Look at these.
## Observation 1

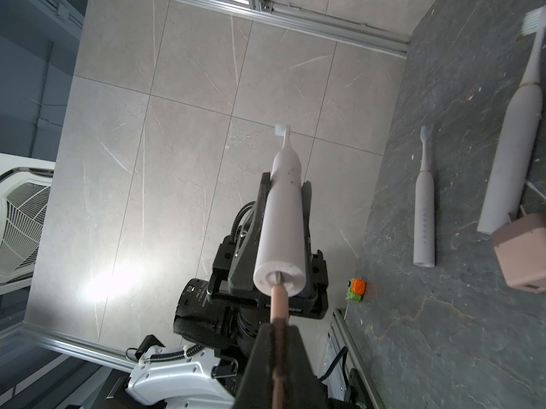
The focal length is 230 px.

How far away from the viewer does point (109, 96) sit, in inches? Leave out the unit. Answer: 26.8
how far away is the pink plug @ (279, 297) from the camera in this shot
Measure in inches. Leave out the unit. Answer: 3.8
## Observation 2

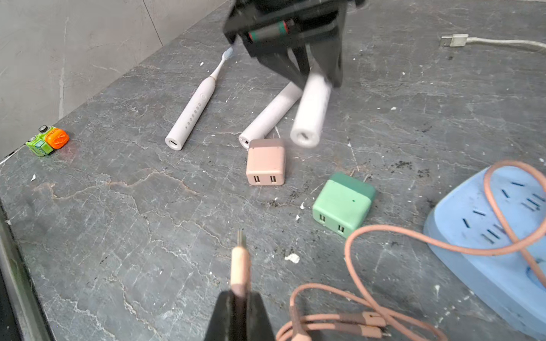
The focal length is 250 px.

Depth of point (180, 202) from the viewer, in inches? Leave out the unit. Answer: 11.2
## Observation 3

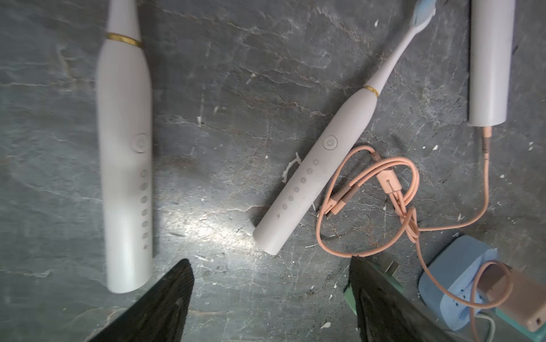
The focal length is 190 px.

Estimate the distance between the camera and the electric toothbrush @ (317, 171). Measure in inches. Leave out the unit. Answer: 5.4
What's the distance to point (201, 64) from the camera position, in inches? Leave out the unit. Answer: 4.7
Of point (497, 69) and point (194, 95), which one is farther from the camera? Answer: point (497, 69)
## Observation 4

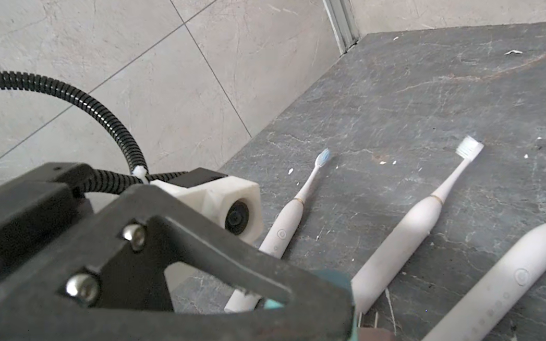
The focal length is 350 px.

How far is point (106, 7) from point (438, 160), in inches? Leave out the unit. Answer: 18.9
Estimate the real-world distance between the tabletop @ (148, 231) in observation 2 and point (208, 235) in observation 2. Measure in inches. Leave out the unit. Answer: 2.9
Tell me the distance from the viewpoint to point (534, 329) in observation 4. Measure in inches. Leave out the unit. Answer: 7.6
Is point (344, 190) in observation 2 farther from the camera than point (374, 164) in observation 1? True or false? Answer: False.
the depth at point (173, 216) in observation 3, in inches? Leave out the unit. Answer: 5.5
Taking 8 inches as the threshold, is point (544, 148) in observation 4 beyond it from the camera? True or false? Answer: True.
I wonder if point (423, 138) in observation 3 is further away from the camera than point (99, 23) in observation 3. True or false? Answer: True.
